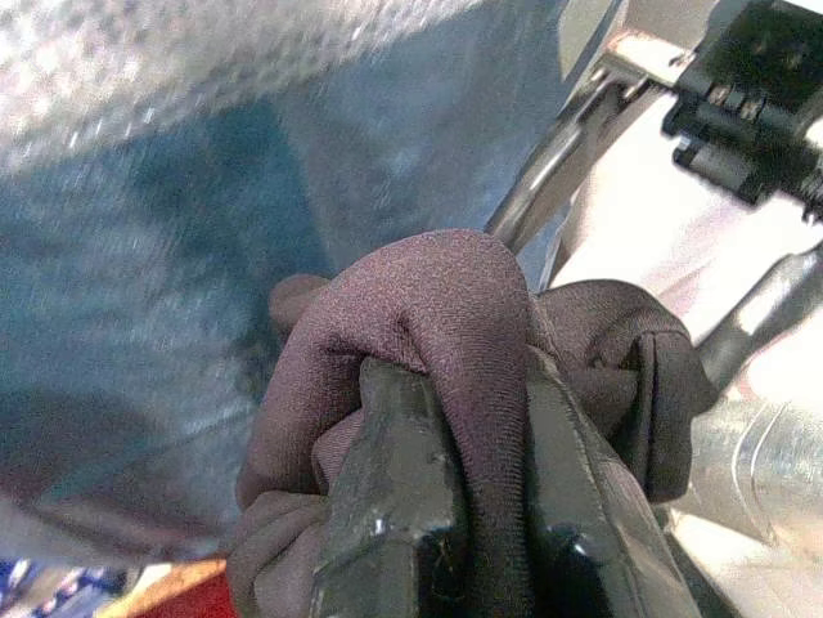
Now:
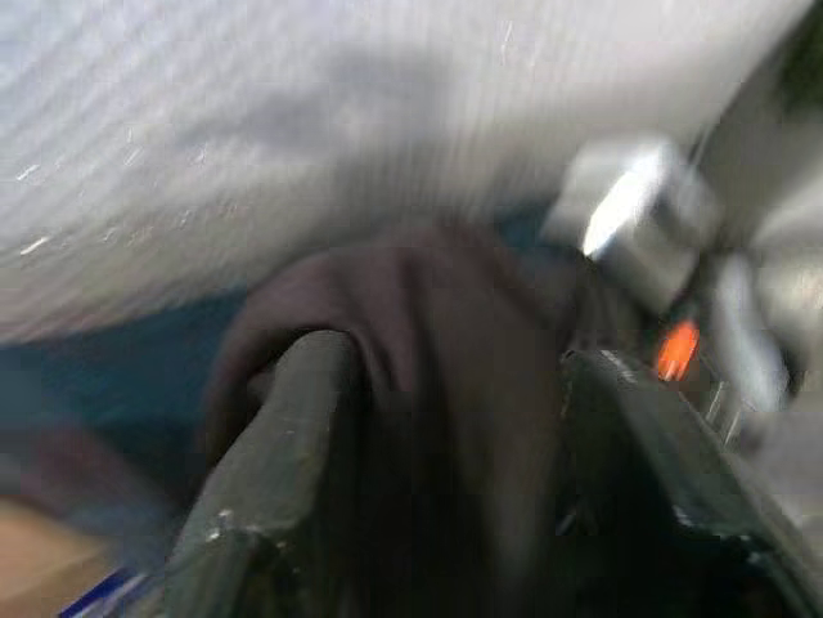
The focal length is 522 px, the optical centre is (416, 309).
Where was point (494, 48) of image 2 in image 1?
out of view
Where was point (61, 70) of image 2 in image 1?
out of view
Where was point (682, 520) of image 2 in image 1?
on the gripper
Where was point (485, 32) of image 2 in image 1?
out of view
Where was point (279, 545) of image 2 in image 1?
on the gripper
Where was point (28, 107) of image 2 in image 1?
out of view
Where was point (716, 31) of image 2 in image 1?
out of view
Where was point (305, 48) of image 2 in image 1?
out of view
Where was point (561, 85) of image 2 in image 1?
out of view
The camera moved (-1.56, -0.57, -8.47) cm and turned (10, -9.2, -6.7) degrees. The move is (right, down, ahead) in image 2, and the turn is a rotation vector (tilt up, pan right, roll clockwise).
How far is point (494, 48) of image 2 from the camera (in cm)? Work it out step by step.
In image 1: out of view, so can't triangulate
Estimated depth ≈ 19.1 cm
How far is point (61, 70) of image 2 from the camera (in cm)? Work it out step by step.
In image 1: out of view, so can't triangulate
Estimated depth ≈ 13.4 cm
